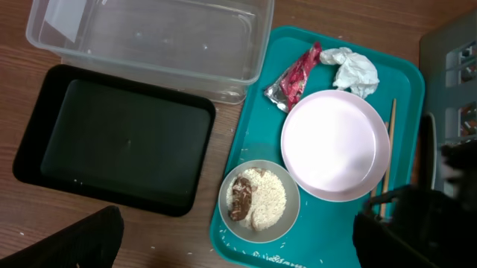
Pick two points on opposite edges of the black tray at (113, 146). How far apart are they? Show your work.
Real size ≈ 26.6 cm
Edges: (29, 120), (203, 161)
Apparent size = sqrt((203 - 29)^2 + (161 - 120)^2) = 179 px
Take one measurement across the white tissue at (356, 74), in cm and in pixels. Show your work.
Real size ≈ 10.7 cm
Edges: (320, 57), (377, 85)
Apparent size = sqrt((377 - 320)^2 + (85 - 57)^2) = 64 px
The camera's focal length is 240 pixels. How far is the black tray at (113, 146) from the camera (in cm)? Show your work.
Depth = focal length * real size / apparent size = 240 * 26.6 / 179 = 35.7 cm
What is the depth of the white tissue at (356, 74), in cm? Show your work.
Depth = focal length * real size / apparent size = 240 * 10.7 / 64 = 40.1 cm
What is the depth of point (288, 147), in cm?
40.5
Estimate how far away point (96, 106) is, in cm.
40.1
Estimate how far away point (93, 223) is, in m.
0.08
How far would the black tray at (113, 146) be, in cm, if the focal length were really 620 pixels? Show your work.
Depth = focal length * real size / apparent size = 620 * 26.6 / 179 = 92.1 cm
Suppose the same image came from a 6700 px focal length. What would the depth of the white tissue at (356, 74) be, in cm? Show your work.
Depth = focal length * real size / apparent size = 6700 * 10.7 / 64 = 1120.2 cm
